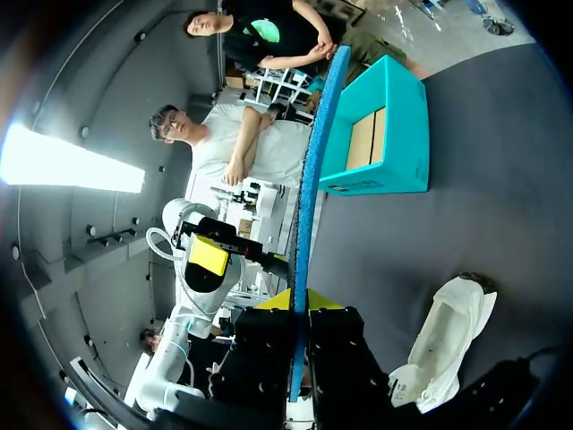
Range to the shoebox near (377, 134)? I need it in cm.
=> 49.8 centimeters
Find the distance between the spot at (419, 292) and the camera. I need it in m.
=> 0.287 meters
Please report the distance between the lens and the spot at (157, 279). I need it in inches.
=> 151.9 inches
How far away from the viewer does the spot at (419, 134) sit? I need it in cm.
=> 30.0 centimeters
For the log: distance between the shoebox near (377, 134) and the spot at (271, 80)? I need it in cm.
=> 373.2 centimeters
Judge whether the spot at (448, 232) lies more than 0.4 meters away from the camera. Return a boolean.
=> false
